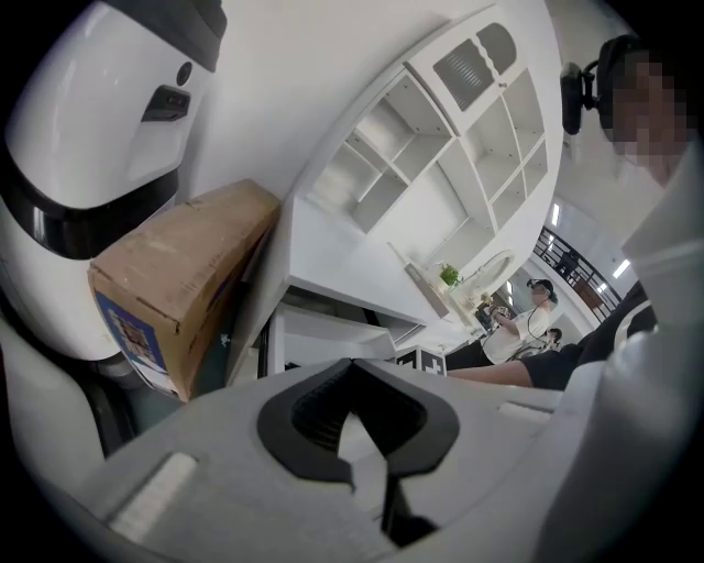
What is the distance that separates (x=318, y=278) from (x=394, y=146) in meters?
0.746

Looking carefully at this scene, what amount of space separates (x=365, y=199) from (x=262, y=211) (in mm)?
457

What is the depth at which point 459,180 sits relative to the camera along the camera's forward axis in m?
0.700

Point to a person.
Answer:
(527,320)

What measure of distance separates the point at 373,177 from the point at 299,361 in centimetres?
79.2

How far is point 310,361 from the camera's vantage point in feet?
1.151

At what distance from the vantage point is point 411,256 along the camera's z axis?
1.119 metres

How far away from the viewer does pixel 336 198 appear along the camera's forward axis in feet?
2.409

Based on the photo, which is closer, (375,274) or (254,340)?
(254,340)

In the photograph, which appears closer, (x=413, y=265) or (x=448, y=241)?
(x=413, y=265)

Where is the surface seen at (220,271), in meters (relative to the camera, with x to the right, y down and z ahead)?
(-0.227, -0.015, 0.242)

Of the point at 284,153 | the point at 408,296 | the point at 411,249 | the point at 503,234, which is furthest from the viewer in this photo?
the point at 503,234

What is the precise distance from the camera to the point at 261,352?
10.43 inches

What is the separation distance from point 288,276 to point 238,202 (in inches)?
14.44

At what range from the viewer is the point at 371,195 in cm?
69.3

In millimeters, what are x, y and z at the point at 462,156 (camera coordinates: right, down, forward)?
(442, -495, 503)

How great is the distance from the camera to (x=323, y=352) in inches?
15.40

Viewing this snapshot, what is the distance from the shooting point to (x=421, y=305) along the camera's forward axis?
0.501m
